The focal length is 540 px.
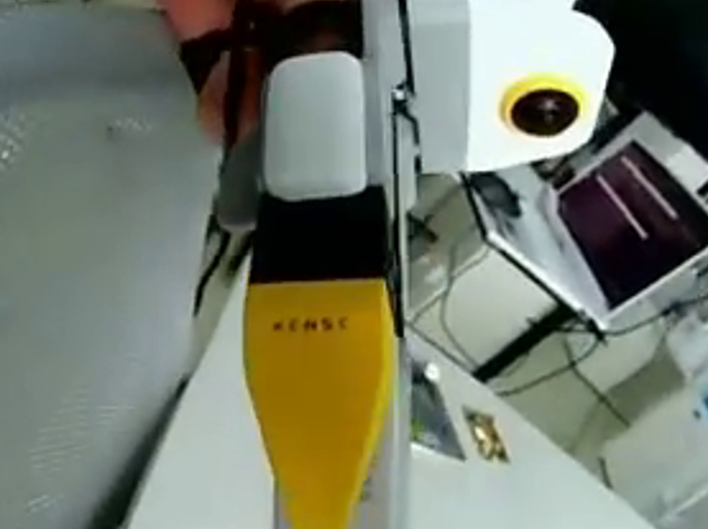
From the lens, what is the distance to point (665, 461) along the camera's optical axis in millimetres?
2476

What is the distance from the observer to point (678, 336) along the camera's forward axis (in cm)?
308.0

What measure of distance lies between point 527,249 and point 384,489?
651 millimetres

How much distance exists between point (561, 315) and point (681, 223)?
0.965 feet

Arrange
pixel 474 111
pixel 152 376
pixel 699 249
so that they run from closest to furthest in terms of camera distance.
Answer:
pixel 474 111
pixel 152 376
pixel 699 249

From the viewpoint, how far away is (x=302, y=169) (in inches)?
4.08

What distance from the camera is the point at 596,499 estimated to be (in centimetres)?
65.0

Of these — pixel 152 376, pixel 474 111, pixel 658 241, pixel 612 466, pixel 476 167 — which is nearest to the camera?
pixel 474 111

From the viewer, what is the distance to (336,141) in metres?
0.104

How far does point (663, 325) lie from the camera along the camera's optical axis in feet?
10.813

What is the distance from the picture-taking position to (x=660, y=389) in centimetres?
341.8

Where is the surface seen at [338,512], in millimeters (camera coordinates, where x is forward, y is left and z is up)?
(88, 3, -43)

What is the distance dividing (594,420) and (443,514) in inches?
131.09

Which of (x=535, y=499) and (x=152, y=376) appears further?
(x=535, y=499)

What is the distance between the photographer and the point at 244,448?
324 mm

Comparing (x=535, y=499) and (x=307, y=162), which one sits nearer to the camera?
(x=307, y=162)

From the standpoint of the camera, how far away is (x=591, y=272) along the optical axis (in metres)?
0.791

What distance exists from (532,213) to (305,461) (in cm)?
85.2

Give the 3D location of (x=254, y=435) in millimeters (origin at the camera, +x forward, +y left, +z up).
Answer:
(337, 65, -111)

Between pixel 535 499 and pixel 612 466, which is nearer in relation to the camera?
pixel 535 499

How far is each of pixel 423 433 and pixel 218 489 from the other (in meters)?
0.231

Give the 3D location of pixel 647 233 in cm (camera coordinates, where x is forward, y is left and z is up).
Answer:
(74.8, -44.9, 6.4)

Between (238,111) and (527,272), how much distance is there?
1.947 feet
